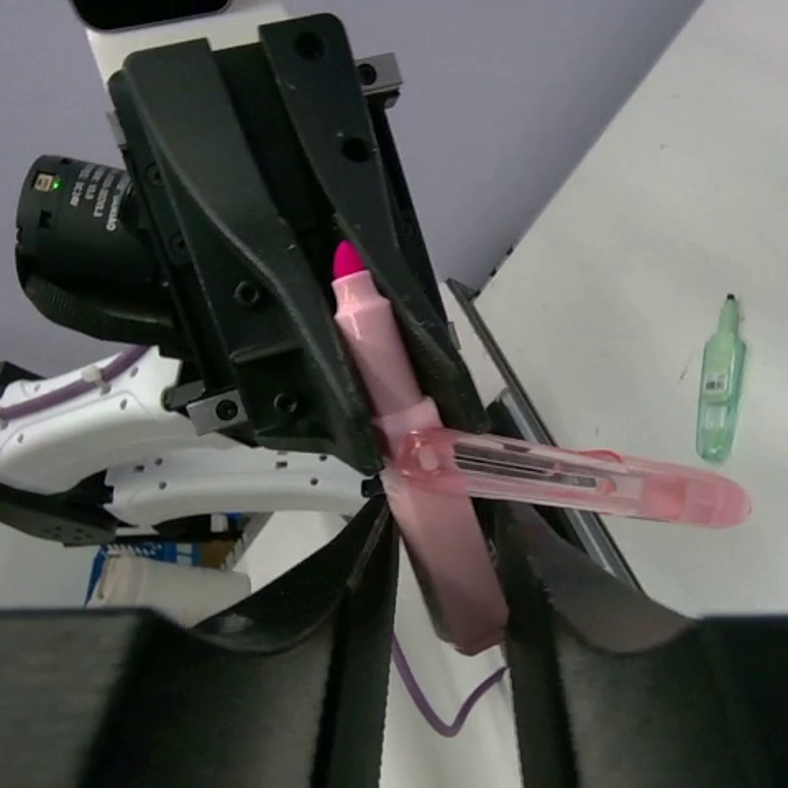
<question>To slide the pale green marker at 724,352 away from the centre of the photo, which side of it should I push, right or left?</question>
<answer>left</answer>
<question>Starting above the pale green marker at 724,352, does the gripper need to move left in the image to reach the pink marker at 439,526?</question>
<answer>yes</answer>
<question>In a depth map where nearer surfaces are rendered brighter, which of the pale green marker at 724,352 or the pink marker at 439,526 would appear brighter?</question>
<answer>the pink marker</answer>
